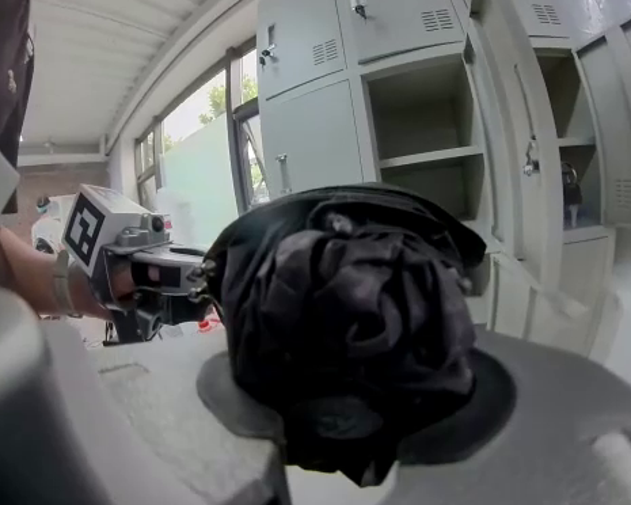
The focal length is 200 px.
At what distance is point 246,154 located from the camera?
4.935ft

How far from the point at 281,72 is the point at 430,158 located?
46.0 centimetres

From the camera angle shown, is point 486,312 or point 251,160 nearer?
point 486,312

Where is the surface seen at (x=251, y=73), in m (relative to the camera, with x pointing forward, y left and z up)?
(1.248, 0.569, 1.372)

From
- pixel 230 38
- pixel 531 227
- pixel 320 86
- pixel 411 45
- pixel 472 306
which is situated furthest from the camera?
pixel 230 38

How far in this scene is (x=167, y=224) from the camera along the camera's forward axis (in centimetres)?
125.7

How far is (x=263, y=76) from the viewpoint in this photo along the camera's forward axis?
0.460 m

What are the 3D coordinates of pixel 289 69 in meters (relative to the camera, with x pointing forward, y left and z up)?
(0.417, 0.088, 0.475)

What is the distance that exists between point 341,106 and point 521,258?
1.509 feet

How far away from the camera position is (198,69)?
1.384 meters

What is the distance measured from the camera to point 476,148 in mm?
318

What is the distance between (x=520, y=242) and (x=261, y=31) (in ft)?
2.736

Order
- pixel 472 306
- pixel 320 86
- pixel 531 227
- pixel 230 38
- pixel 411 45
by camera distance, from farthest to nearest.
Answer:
pixel 230 38 > pixel 472 306 > pixel 320 86 > pixel 411 45 > pixel 531 227

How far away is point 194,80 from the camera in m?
1.540

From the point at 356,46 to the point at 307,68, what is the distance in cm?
13.9

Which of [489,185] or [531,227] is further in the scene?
[489,185]

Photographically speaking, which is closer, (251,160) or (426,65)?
(426,65)

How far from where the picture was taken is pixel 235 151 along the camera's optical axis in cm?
147.0

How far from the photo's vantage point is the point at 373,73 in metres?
0.333

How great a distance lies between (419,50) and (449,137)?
0.403 meters

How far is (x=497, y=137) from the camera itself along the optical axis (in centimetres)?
21.9

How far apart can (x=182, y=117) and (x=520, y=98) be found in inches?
108.30

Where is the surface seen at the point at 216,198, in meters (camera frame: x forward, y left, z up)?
(1.830, 0.941, 0.472)
